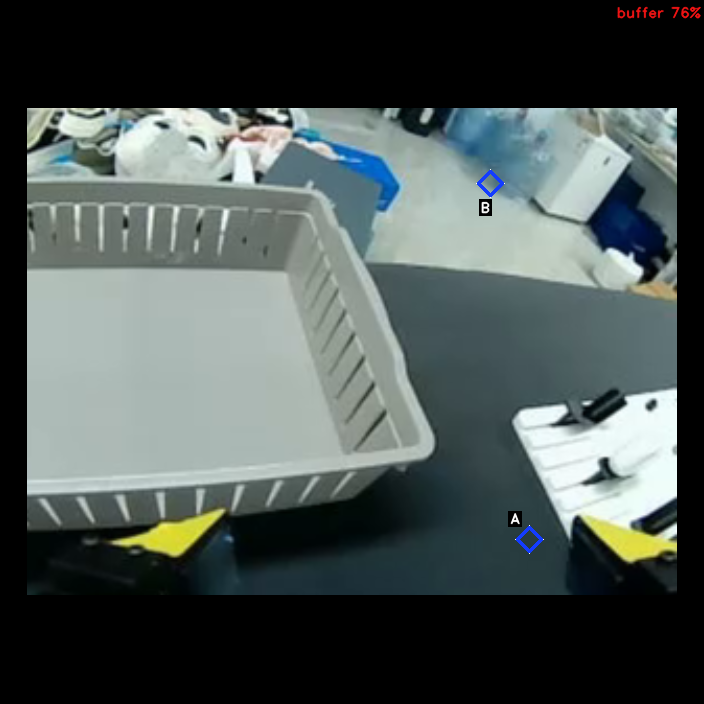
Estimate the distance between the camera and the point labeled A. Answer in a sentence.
In camera coordinates, the point labeled A has a depth of 0.309 meters.
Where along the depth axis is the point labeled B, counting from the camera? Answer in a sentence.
The depth at the point labeled B is 2.812 meters.
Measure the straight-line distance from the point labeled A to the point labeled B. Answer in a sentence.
The distance separating the point labeled A and the point labeled B is roughly 2.879 meters.
